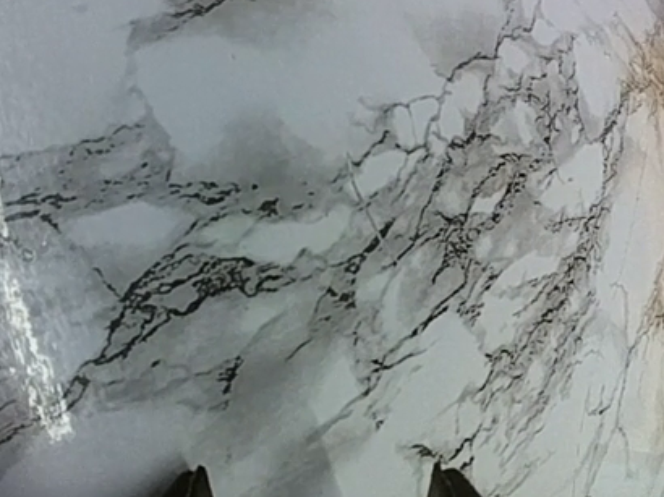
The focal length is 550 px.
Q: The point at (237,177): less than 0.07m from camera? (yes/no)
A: no
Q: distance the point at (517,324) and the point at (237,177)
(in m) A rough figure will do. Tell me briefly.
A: It's about 0.11m.
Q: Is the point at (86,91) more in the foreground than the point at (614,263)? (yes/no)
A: yes
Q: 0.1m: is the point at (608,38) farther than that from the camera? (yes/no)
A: yes
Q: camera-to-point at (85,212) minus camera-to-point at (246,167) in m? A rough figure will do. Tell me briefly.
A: Approximately -0.02m.
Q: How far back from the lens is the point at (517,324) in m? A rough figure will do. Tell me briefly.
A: Roughly 0.17m.
